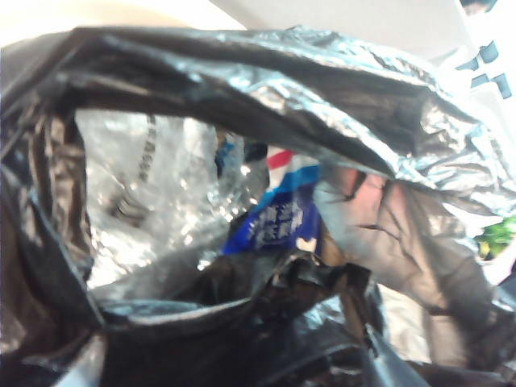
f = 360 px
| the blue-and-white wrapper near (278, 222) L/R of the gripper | right |
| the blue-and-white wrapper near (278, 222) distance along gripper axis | 110 millimetres |
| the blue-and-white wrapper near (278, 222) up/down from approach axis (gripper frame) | down by 35 millimetres |
